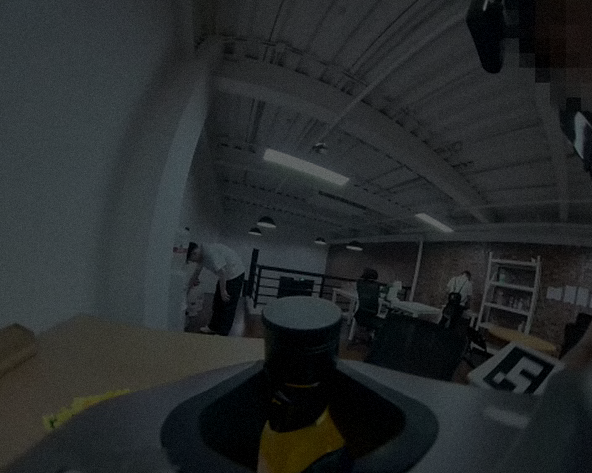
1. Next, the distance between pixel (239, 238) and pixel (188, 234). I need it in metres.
I'd say 2.75 meters.
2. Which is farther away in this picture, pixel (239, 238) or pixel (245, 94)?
Probably pixel (239, 238).
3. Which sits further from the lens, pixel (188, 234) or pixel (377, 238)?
pixel (377, 238)
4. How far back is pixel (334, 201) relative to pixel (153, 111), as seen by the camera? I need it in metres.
My estimate is 3.11 meters.
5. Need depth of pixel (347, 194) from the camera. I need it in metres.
Depth: 3.94 meters.
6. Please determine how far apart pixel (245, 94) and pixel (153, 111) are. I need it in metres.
Just about 0.89 meters.
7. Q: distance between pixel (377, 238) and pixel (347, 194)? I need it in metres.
The distance is about 2.22 meters.
